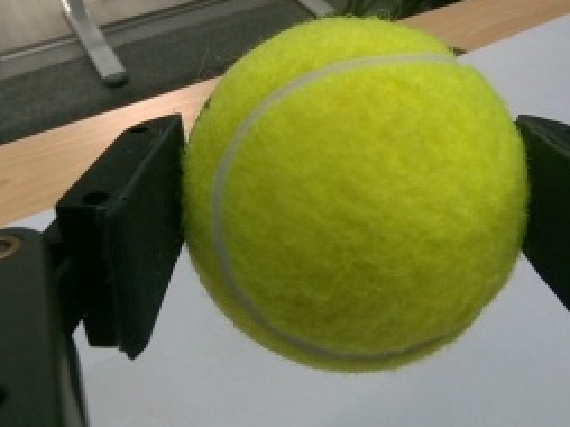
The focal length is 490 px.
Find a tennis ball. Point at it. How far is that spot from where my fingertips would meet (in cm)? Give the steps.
Where the fingertips would meet: at (337, 169), depth ≈ 10.8 cm
Tennis ball: at (353, 192), depth ≈ 7.9 cm
Ahead = object depth − fingertip depth = 7.9 − 10.8 = -2.9 cm
Right of the fingertips ≈ 0.1 cm
Down from the fingertips ≈ 0.5 cm
Distance = √(ahead² + right² + down²) = √((-2.9)² + 0.1² + 0.5²) = 2.9 cm
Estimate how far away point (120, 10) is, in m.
1.800
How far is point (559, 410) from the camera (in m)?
0.242
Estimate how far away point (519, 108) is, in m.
0.411
